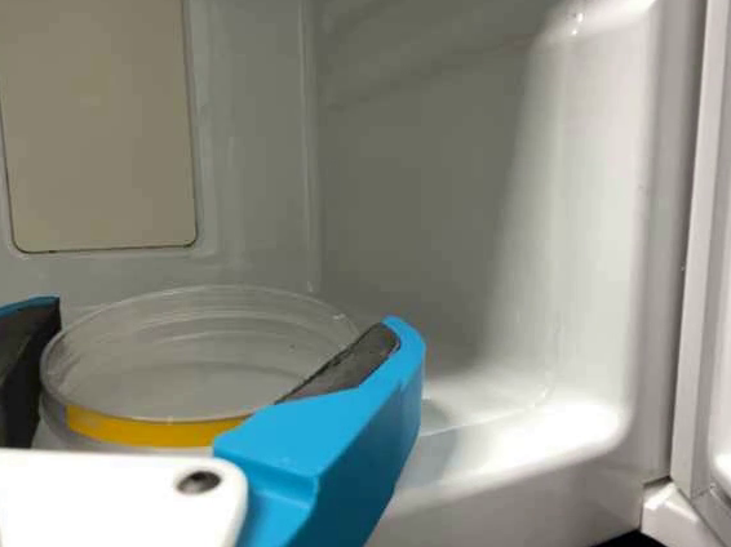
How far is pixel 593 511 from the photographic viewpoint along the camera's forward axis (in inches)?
6.70

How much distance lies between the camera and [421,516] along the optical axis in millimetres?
148

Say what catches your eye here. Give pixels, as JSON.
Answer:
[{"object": "yellow band", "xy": [147, 431]}, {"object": "clear round petri dish", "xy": [199, 360]}]

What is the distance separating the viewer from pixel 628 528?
17.7 cm

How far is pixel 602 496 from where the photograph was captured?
0.560 feet
